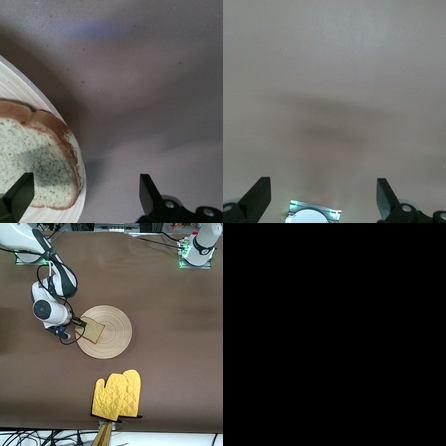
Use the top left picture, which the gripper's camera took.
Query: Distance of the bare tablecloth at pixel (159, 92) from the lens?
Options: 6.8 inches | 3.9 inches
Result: 6.8 inches
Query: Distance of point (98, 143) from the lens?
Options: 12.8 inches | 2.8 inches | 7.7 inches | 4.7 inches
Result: 7.7 inches
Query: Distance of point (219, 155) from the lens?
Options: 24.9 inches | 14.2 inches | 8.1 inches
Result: 8.1 inches
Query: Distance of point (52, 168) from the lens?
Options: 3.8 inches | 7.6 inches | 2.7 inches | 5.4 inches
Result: 5.4 inches
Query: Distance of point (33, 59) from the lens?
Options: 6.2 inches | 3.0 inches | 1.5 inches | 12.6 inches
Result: 6.2 inches
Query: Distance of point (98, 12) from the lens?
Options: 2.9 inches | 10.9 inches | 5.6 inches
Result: 5.6 inches
